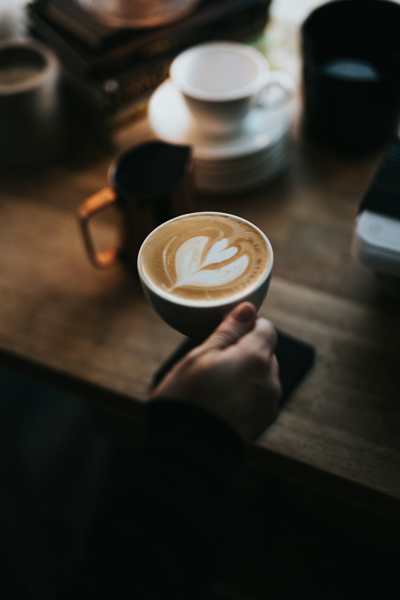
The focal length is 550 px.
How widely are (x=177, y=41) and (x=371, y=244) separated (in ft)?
1.52

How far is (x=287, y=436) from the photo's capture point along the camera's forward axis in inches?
20.1

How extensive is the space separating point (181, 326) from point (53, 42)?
0.61m

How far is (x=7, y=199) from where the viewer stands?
2.48 ft

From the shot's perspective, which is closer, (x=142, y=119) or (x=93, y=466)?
(x=142, y=119)

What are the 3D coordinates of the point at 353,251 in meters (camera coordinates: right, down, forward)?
(0.15, -0.05, 0.54)

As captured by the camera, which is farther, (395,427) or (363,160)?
(363,160)

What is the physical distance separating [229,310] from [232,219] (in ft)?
0.26

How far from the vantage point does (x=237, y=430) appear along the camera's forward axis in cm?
41

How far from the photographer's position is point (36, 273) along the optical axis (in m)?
0.67

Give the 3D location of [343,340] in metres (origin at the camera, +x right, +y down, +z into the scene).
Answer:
(0.15, 0.04, 0.57)

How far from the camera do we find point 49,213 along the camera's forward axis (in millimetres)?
735

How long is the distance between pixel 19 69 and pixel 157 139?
0.23 meters

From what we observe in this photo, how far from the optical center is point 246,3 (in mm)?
813

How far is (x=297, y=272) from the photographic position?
631 mm

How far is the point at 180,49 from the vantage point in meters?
0.80

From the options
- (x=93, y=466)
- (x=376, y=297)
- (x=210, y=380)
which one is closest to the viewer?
(x=210, y=380)

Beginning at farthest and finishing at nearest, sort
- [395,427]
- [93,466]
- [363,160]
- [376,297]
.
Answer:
1. [93,466]
2. [363,160]
3. [376,297]
4. [395,427]

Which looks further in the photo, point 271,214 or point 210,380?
point 271,214

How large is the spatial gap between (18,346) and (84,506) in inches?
19.2

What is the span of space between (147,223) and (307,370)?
8.6 inches

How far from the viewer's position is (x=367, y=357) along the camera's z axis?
556 mm

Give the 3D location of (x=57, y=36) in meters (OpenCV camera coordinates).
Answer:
(-0.21, -0.38, 0.80)
